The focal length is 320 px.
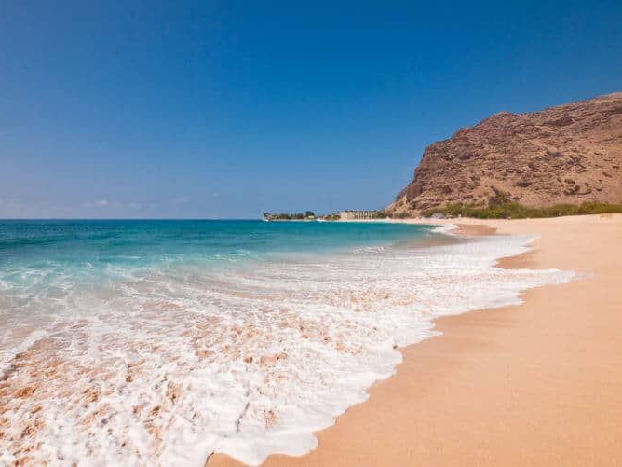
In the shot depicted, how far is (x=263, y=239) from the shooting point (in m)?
39.8

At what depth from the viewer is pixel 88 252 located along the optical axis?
2237cm

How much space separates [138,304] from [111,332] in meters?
2.34

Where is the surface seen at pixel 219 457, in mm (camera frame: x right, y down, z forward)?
(-825, 2014, 2872)

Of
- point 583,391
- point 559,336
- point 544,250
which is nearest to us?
point 583,391

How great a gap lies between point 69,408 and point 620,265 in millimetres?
16693

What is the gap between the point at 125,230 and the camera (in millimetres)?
63032

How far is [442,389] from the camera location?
3.95m

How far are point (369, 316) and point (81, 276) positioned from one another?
40.2 feet

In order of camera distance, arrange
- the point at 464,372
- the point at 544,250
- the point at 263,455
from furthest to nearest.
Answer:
the point at 544,250, the point at 464,372, the point at 263,455

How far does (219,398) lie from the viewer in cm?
377

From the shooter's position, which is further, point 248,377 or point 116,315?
point 116,315

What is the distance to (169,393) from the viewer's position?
391 cm

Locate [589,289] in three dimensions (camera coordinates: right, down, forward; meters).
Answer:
(7.62, 1.54, 8.79)

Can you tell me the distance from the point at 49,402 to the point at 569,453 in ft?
17.8

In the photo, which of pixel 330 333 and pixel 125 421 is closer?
pixel 125 421

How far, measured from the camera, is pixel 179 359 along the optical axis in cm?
496

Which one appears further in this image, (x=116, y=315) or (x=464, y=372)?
(x=116, y=315)

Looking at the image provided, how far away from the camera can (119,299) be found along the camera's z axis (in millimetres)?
9277

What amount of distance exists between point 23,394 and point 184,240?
32.6 meters

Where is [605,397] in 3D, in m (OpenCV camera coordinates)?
(3.16, 1.76, 3.44)

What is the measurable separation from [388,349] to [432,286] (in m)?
5.41

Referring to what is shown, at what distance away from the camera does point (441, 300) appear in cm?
829
